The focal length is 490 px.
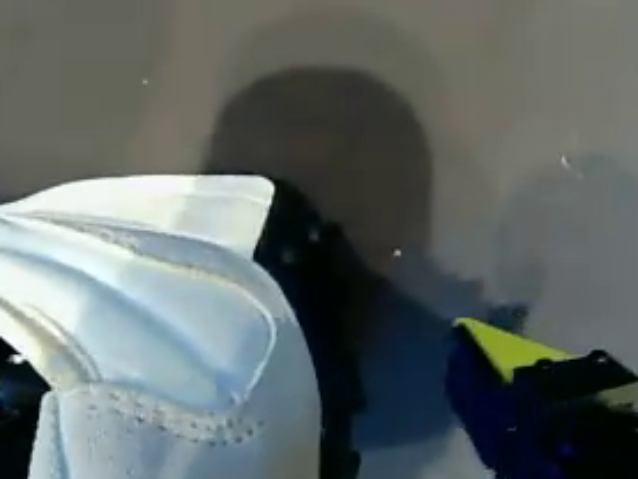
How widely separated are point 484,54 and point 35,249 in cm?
13.1

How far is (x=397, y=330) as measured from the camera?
0.15 meters

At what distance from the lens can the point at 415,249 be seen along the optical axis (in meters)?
0.15

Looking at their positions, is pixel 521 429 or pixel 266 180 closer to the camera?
pixel 521 429

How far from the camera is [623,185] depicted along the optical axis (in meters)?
0.14

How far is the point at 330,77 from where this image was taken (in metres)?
0.14

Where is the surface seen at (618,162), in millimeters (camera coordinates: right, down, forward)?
(101, -22, 140)

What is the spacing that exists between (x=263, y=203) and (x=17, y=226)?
6.4 cm

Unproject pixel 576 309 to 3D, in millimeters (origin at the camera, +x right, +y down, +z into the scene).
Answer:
(89, 28, 151)

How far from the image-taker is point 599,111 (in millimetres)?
136

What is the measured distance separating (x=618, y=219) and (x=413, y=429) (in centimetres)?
10.1

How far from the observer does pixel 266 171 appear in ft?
0.47

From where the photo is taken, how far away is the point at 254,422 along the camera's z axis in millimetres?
67

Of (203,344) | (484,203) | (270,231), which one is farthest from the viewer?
(484,203)

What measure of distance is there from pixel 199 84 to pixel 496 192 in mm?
97

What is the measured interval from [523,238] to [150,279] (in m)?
0.11

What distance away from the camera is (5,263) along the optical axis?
0.236ft

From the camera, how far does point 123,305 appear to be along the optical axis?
0.07 metres

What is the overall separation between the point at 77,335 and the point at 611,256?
0.16 m

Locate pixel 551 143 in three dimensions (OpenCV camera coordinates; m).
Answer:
(0.074, -0.028, 0.139)

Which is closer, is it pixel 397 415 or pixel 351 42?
pixel 351 42

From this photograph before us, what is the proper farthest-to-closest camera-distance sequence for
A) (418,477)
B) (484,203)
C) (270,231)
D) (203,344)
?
(418,477)
(484,203)
(270,231)
(203,344)
